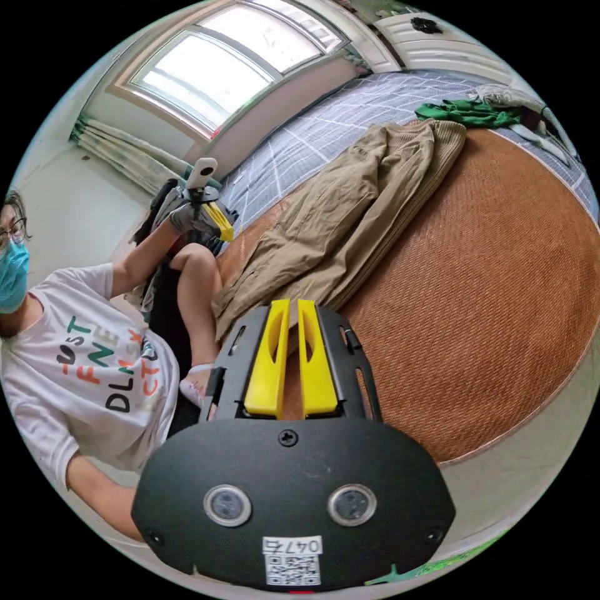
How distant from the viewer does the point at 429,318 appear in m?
0.18

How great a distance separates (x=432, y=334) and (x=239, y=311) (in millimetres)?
336

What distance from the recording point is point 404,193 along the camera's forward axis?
219mm

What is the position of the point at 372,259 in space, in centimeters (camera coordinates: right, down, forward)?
(9.8, -6.6, 23.4)

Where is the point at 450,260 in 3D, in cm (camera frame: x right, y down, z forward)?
(19.4, -6.0, 18.2)

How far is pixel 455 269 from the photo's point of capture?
0.17 meters

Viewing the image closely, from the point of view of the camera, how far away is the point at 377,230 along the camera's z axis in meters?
0.23

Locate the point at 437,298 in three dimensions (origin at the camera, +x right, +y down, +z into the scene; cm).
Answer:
(16.5, -1.0, 18.1)

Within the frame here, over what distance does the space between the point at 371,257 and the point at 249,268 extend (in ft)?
0.93

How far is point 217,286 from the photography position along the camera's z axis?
475mm

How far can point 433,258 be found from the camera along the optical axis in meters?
0.20

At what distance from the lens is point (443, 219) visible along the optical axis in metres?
0.20

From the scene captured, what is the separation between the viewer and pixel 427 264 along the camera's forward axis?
0.656 ft

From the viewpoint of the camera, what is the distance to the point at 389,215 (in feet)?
0.74
